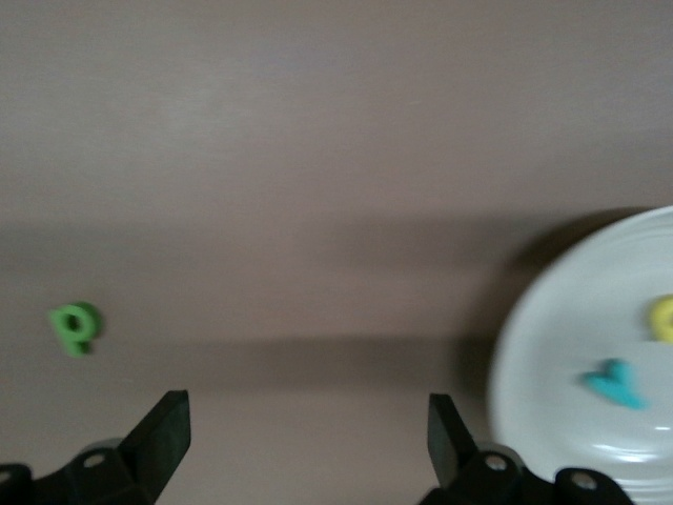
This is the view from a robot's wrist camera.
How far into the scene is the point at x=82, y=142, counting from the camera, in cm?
Around 23.2 cm.
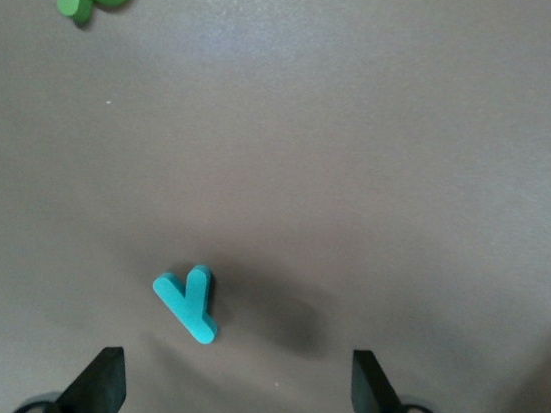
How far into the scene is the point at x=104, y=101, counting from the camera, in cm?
Around 15.7 cm.
